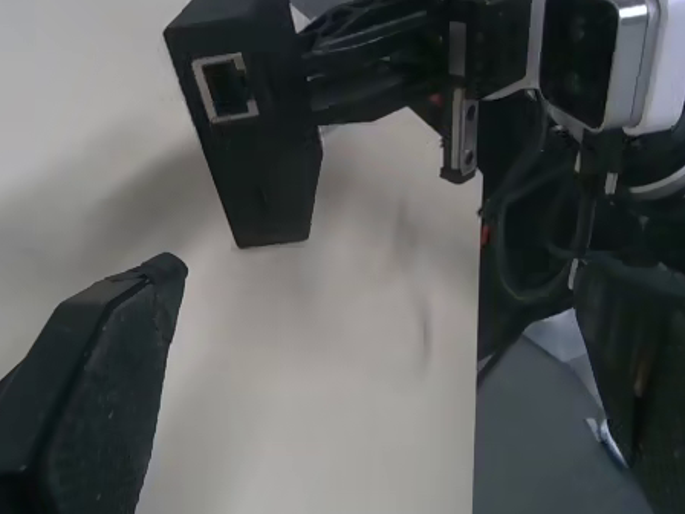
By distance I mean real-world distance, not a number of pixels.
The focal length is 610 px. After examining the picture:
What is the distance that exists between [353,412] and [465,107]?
0.415 feet

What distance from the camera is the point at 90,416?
6.6cm

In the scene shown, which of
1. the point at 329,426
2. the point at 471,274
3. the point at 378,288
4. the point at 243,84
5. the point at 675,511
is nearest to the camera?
the point at 675,511

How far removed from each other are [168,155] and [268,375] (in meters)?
0.119

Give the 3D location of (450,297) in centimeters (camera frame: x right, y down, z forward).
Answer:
(6.6, 2.4, 37.2)

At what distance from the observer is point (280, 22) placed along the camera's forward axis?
6.50 inches

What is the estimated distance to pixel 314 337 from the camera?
26.0 centimetres

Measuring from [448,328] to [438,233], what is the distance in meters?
0.094

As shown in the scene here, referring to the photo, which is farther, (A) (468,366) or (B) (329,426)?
(A) (468,366)

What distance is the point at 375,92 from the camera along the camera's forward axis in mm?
196

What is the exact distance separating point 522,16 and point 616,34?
0.034m

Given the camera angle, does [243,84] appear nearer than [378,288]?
Yes

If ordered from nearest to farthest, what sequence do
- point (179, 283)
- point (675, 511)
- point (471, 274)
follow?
point (675, 511) < point (179, 283) < point (471, 274)

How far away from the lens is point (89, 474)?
0.065 meters

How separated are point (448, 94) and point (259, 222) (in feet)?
0.260

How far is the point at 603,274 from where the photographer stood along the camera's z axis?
0.303 ft

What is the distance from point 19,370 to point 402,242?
0.323 m

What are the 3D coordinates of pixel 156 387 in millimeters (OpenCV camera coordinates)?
(-27, 19, 89)

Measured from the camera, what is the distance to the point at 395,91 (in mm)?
201

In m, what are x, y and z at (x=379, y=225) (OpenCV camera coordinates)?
(0.023, -0.020, 0.373)

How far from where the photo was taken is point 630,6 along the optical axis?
6.34 inches

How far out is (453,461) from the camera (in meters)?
0.270
